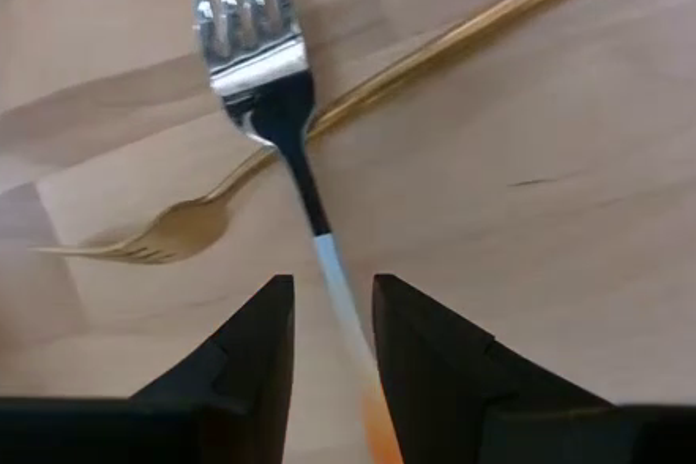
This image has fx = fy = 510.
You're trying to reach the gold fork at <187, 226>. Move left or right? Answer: left
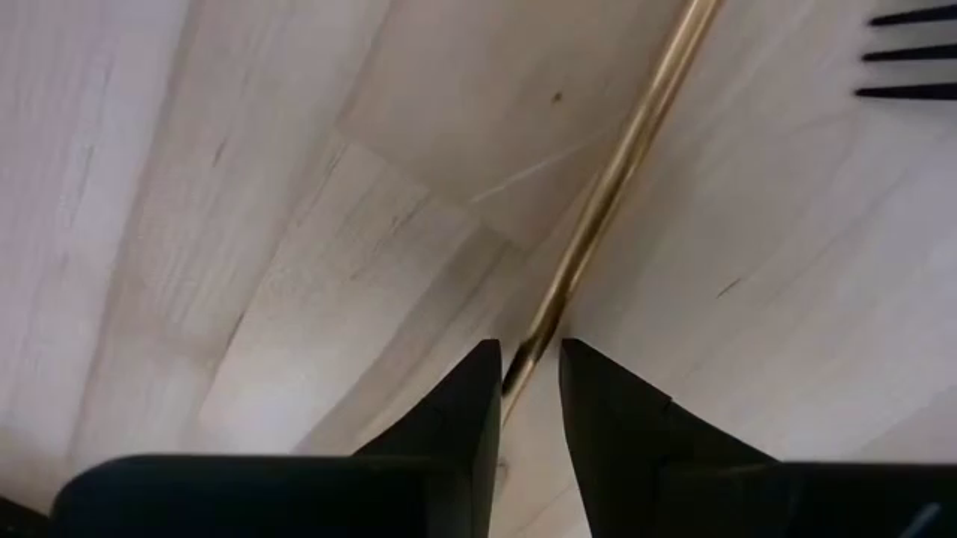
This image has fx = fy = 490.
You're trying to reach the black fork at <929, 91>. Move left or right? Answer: right
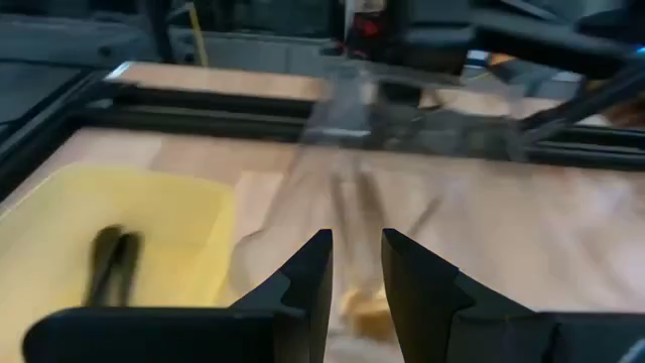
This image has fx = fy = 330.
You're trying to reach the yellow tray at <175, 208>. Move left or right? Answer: left
